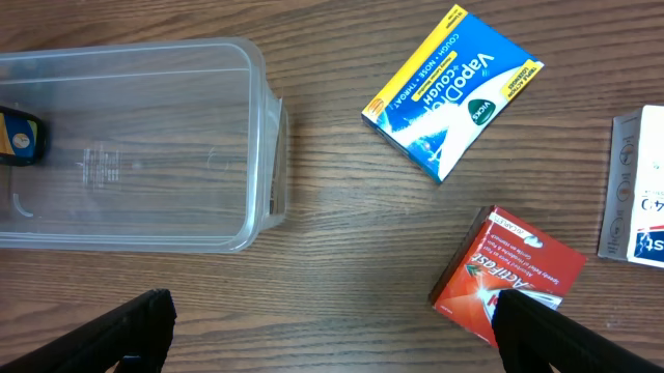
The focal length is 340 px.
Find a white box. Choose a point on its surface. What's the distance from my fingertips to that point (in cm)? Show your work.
Where the fingertips would meet: pixel (328, 308), depth ≈ 9.5 cm
White box: pixel (642, 202), depth ≈ 21.8 cm
Forward = object depth - fingertip depth = 21.8 - 9.5 = 12.3 cm
Right of the fingertips ≈ 20.5 cm
Down from the fingertips ≈ -2.3 cm
Total distance = √(forward² + right² + down²) = √(12.3² + 20.5² + (-2.3)²) = 24.0 cm
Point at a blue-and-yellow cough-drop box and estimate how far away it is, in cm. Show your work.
Position in the image: (453, 91)
Opposite edges: (400, 148), (499, 34)
Apparent size = √((499 - 400)² + (148 - 34)²) = 151 px
Actual size ≈ 11.2 cm
Distance from the camera = focal length · actual size / apparent size = 340 · 11.2 / 151 = 25.2 cm
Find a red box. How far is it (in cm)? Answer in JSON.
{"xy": [508, 279], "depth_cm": 23.1}
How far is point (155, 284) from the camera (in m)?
0.31
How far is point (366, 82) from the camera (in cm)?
29.3
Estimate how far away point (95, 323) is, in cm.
7.1
